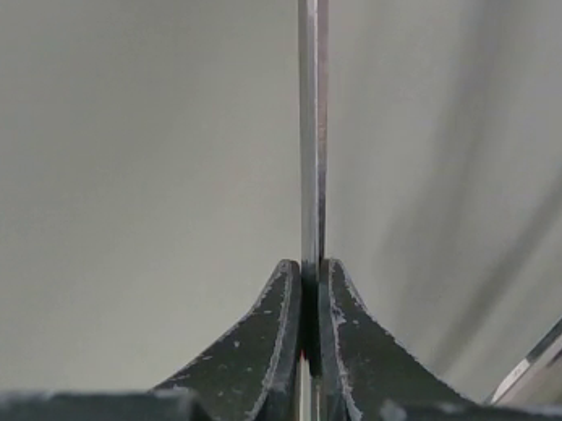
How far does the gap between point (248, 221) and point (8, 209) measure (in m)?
0.080

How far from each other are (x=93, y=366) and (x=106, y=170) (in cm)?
6.6

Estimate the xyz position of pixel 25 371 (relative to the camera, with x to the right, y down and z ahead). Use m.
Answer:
(-0.086, 0.054, 0.222)

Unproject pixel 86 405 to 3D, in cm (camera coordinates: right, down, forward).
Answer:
(-1.0, 1.0, 3.5)

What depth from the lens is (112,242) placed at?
0.202m

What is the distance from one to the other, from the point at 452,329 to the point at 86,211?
0.383ft

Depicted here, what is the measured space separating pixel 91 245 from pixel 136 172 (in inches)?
1.15

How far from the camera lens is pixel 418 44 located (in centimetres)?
16.6

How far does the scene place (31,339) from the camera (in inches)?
8.58

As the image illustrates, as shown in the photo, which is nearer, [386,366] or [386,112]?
[386,366]

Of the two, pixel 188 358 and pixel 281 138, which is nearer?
pixel 281 138

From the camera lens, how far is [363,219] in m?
0.180

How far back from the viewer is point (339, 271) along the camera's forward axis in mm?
133

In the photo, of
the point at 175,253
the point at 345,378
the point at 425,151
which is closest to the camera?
the point at 345,378

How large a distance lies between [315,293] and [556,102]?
8.9 centimetres

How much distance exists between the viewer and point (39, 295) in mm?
214

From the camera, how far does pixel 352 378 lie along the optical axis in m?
0.080

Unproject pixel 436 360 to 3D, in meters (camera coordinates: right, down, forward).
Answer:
(0.046, 0.044, 0.184)

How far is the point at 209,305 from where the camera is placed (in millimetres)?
199

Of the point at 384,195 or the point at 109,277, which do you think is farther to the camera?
the point at 109,277

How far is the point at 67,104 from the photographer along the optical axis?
196 mm

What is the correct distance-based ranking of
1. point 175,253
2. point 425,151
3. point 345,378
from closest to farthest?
1. point 345,378
2. point 425,151
3. point 175,253

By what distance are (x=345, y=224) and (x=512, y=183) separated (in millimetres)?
48
